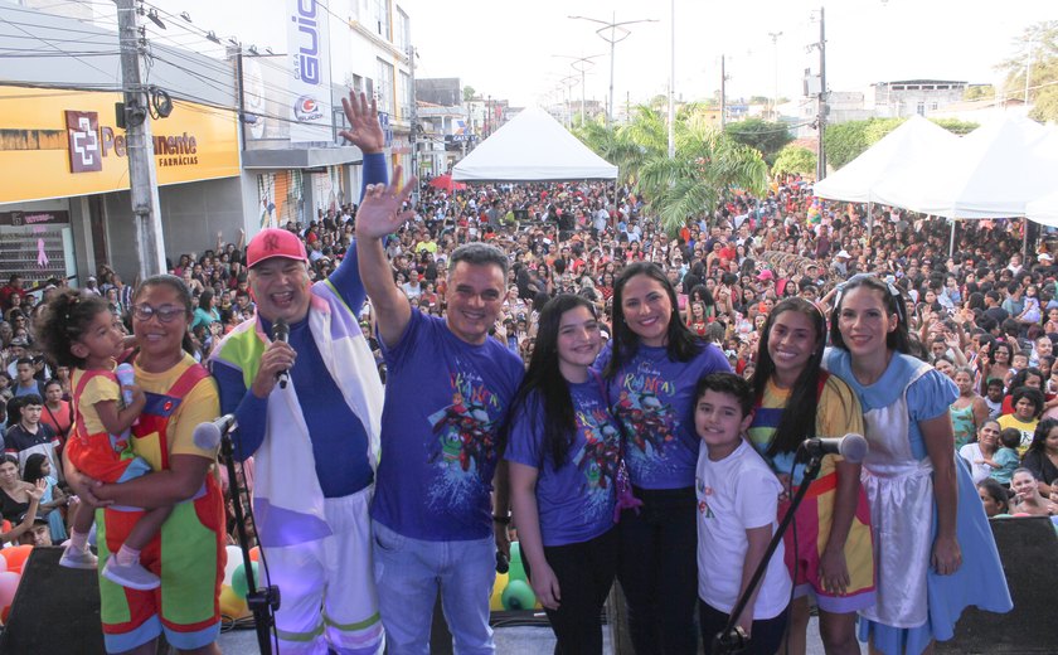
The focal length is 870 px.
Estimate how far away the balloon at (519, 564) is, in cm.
419.5
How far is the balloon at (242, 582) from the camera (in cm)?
385.4
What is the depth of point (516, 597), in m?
3.990
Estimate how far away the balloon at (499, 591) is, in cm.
404.7
